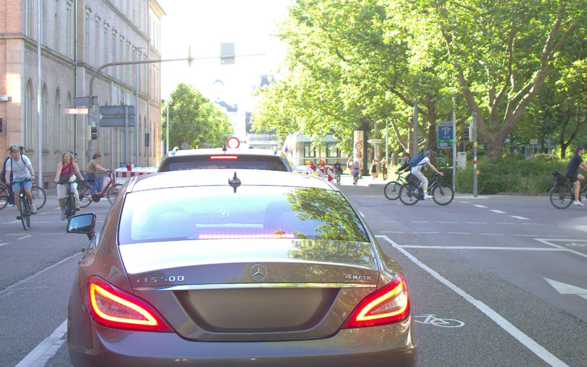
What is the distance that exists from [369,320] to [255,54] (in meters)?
42.3

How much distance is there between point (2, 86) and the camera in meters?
44.2

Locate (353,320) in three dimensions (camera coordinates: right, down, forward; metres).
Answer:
(0.29, 0.65, 5.73)

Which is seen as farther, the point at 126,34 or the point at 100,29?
the point at 126,34

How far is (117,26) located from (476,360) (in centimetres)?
5796

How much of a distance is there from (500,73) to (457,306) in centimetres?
4164

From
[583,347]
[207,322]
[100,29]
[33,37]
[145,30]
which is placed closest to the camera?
[207,322]

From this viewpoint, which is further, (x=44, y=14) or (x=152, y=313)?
(x=44, y=14)

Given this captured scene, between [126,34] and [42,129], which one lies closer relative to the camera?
[42,129]

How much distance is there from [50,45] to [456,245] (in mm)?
26628

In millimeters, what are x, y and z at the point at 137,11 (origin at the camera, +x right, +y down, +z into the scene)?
(-9582, -10455, 73331)

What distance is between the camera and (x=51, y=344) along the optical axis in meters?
9.88

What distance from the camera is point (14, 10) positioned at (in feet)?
145

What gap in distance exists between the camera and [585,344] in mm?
10108

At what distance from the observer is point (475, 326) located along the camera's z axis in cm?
1099

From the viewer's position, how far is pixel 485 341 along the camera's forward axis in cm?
1007

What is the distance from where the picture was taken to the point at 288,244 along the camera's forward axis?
20.2ft

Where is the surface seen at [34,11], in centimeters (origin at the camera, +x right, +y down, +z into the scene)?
(-965, -638, 4453)

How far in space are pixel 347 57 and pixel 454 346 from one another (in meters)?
63.7

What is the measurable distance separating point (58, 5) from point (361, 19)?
3173 cm

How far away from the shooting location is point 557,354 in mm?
9492

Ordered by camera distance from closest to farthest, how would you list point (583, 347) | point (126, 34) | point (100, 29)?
point (583, 347) < point (100, 29) < point (126, 34)

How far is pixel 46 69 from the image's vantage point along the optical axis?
154ft
